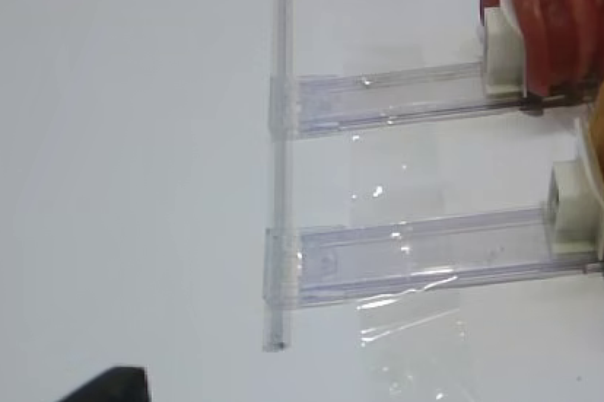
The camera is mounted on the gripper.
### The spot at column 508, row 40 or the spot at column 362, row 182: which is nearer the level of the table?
The spot at column 362, row 182

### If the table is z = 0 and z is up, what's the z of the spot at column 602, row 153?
0.044 meters

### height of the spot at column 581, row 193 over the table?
0.043 meters

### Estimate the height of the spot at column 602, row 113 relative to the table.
0.054 meters

